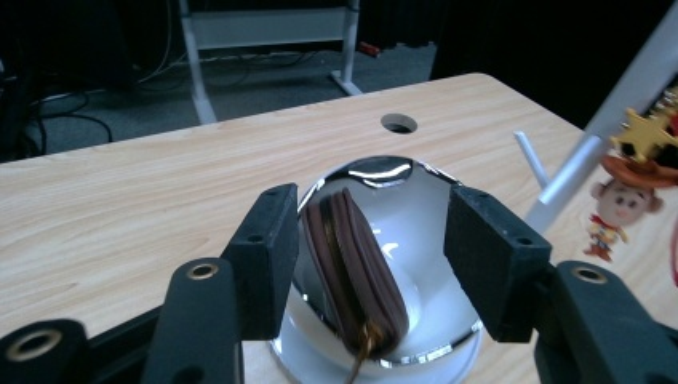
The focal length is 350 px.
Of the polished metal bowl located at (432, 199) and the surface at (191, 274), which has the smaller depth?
The surface at (191, 274).
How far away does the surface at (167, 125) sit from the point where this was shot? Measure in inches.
58.5 in.
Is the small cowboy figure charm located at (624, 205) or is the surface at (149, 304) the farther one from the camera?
The surface at (149, 304).
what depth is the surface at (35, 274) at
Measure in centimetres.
26.4 cm.
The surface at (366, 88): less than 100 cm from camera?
No.
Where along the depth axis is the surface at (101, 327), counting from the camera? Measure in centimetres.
24.1 cm.
